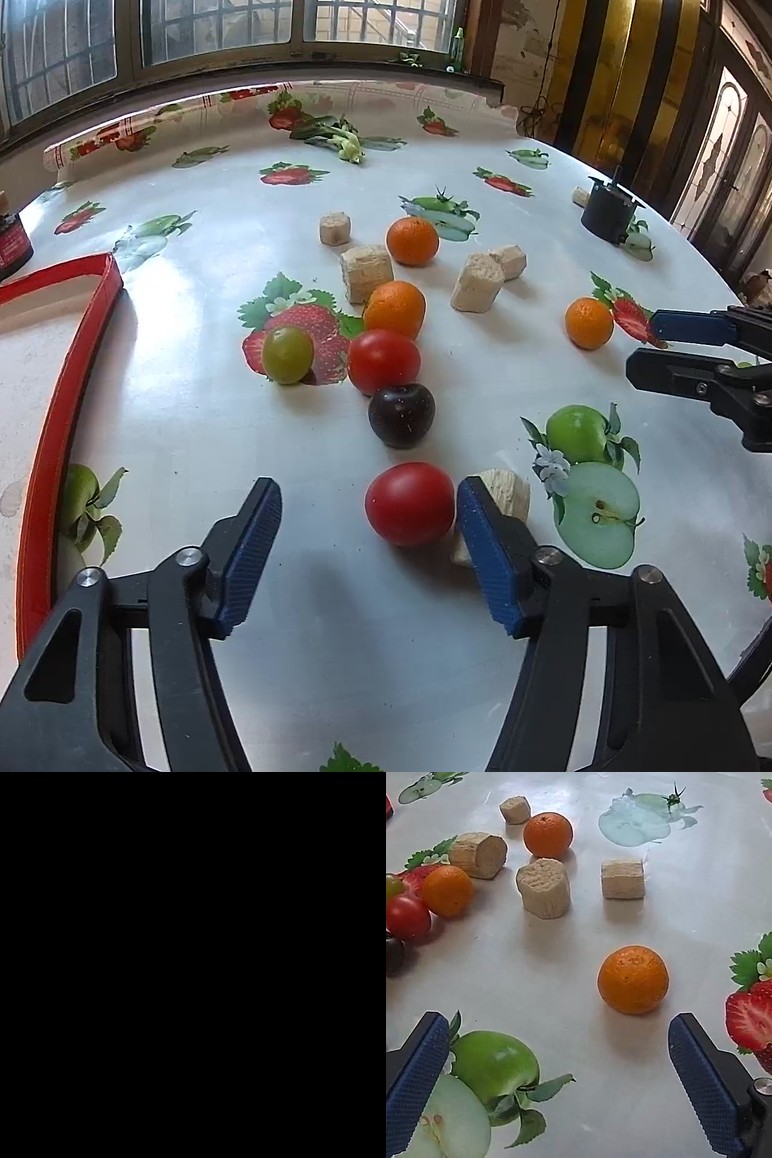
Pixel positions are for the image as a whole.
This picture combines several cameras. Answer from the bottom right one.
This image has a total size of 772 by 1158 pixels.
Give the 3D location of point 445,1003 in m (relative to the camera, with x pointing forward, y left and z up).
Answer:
(0.190, 0.077, -0.023)

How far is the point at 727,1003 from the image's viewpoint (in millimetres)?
177

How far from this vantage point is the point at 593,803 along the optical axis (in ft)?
0.953

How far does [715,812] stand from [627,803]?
0.082m

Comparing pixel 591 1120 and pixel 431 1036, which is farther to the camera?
pixel 591 1120

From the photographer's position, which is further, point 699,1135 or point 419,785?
point 419,785

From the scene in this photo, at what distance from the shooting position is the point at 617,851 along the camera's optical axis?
0.251m

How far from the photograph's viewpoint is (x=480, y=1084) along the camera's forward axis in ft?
0.536

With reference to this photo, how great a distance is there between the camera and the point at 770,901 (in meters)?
0.213

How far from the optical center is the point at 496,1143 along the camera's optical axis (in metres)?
0.147

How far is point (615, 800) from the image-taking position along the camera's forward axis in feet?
0.956

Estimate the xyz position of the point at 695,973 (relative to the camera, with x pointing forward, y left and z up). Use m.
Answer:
(0.189, -0.065, -0.006)

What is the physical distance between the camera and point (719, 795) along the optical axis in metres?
0.290

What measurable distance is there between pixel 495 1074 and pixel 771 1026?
0.479ft

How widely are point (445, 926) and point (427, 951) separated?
22mm

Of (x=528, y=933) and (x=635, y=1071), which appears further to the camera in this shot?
(x=528, y=933)

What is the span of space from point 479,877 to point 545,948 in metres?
0.082
